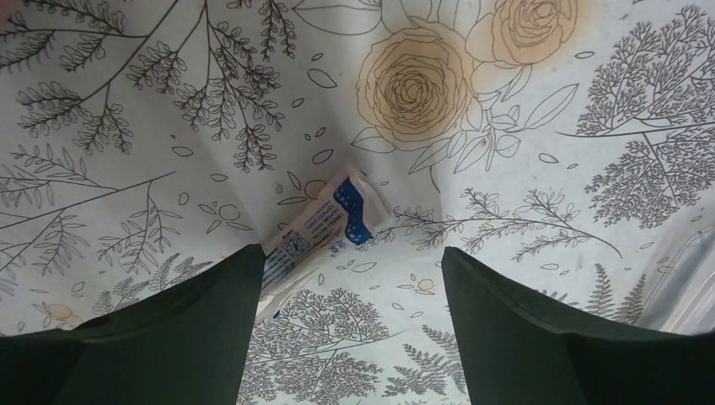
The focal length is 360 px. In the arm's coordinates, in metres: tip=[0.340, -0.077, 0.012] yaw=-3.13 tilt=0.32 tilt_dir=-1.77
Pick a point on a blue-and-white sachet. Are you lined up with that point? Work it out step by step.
Blue-and-white sachet: pixel (325, 229)
Going straight down, the gripper lands at: (353, 250)
Error right in the image: about -0.011 m
Error up in the image: about 0.012 m
Image right, in the arm's axes = (cos(yaw), sin(yaw)) = (cos(-3.13), sin(-3.13)) = (-1.000, -0.012)
Image up, in the arm's axes = (-sin(yaw), cos(yaw)) = (0.012, -1.000)
Move = error right * image right + error up * image up = -0.011 * (-1.000, -0.012) + 0.012 * (0.012, -1.000) = (0.011, -0.012) m
New position = tip + move = (0.340, -0.077) + (0.011, -0.012) = (0.351, -0.089) m
Length of the move = sqrt(0.011^2 + (-0.012)^2) = 0.016 m
Lined up (within 0.02 m)? 0.016 < 0.02, so yes
